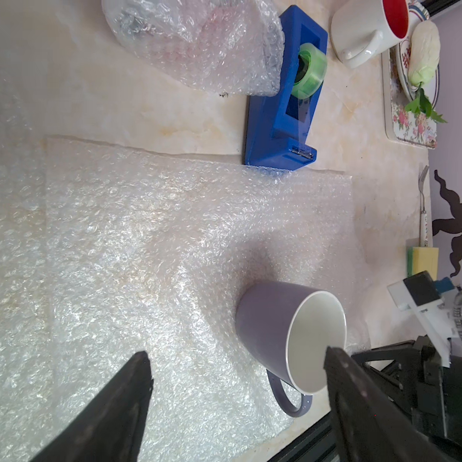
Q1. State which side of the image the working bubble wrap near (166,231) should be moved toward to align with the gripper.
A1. Right.

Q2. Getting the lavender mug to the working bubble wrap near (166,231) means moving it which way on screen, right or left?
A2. Left.

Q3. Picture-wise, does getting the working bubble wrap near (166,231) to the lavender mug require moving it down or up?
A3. Down.

